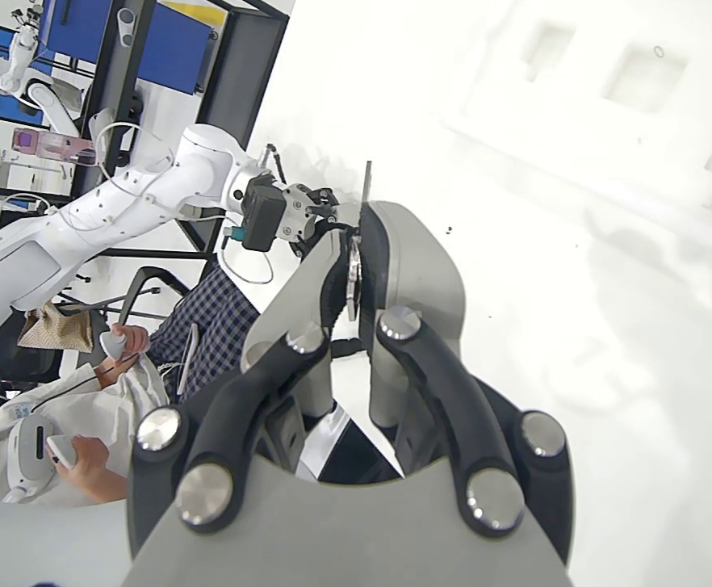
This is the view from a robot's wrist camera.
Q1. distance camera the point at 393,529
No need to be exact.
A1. ~6 centimeters

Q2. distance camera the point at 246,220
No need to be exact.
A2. ~41 centimeters

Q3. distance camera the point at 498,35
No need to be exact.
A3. ~35 centimeters

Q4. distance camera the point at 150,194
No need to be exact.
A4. ~49 centimeters

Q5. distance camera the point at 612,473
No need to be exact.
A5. ~35 centimeters

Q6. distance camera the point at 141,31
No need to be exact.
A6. ~82 centimeters

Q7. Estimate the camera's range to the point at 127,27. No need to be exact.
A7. ~86 centimeters

